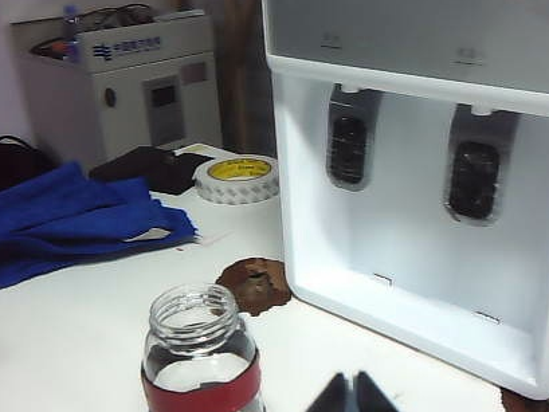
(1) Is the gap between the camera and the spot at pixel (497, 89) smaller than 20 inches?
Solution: yes
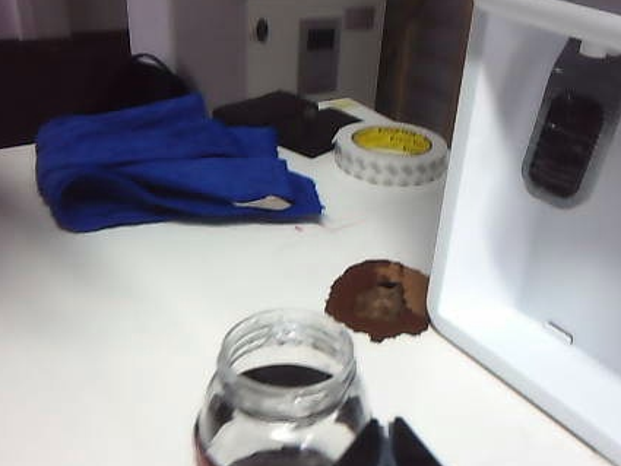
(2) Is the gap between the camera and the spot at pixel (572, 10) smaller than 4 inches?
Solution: no
